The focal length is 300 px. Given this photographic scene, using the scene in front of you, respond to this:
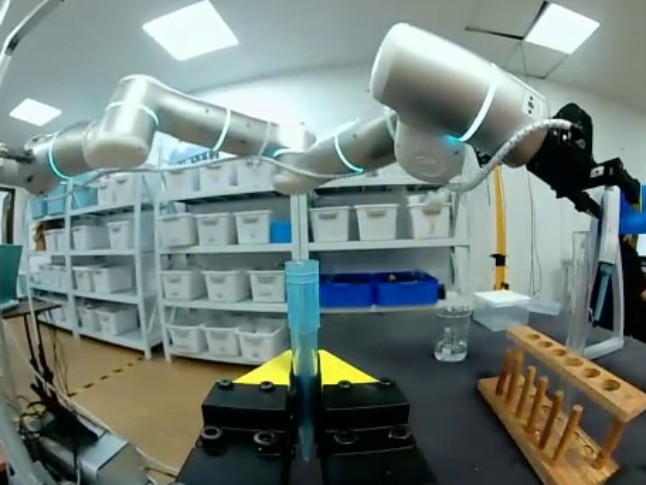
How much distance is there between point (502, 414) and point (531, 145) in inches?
11.48

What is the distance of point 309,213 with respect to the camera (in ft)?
6.739

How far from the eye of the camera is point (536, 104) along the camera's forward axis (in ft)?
0.731

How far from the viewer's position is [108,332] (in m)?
2.302

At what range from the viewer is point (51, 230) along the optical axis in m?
2.493

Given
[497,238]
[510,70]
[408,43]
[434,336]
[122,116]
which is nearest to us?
[408,43]

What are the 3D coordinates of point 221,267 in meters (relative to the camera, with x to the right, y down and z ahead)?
(-0.894, 0.219, 2.539)

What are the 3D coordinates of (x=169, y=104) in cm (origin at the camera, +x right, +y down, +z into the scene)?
(-30.6, -28.1, 50.0)

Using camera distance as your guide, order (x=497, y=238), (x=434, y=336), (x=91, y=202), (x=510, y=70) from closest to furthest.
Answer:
(x=434, y=336) → (x=497, y=238) → (x=510, y=70) → (x=91, y=202)

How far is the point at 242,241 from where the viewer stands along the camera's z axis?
2.124 meters

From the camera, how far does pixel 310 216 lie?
2040 mm

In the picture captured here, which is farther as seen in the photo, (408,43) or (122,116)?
(122,116)

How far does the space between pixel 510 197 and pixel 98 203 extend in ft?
12.669

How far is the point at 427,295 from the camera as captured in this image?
1.830m

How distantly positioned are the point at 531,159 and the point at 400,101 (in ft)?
0.530

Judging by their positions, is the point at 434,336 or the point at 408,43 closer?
the point at 408,43

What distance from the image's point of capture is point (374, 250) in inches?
96.71

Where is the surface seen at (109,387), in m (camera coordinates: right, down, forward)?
(-1.489, 1.029, 1.525)

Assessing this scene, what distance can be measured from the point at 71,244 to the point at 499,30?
4626 millimetres

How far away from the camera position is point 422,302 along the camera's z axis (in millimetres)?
1839

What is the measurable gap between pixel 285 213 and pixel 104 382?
200.4 cm

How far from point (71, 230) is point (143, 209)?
43.95 inches
